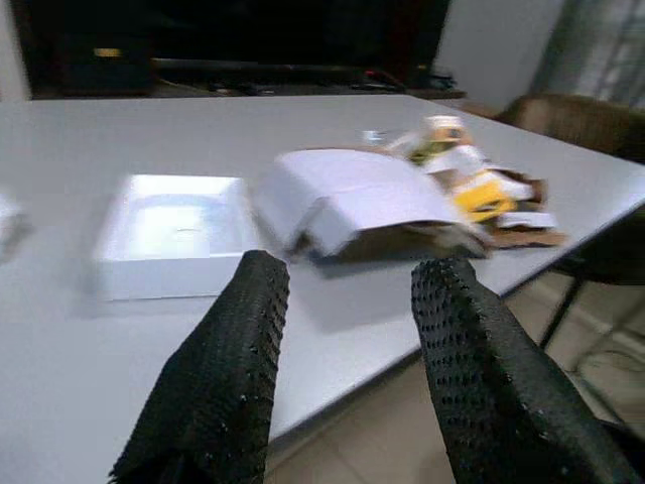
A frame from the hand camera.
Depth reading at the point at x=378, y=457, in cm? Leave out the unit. 92.3
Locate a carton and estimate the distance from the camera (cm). x=347, y=197, 30.4 cm
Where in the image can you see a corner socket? corner socket not visible
